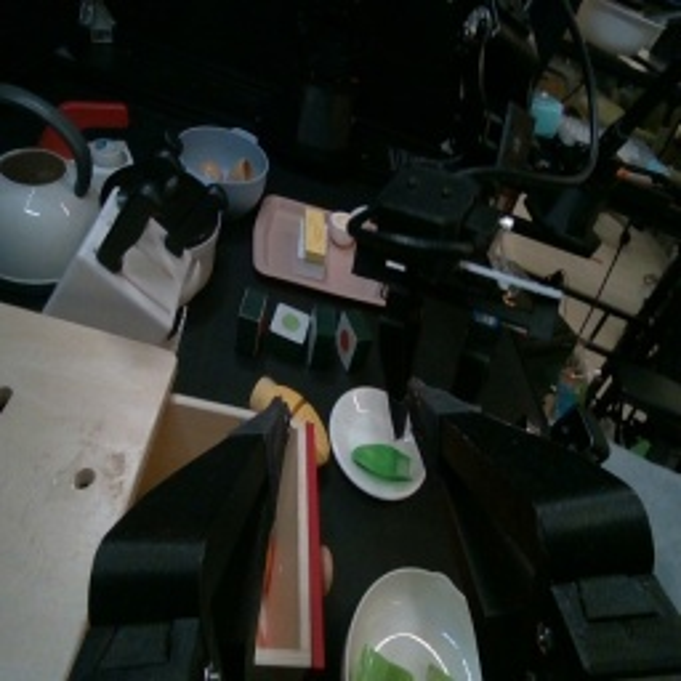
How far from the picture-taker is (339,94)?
709 millimetres

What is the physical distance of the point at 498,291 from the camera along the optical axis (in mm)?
244

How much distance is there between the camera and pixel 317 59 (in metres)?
0.685
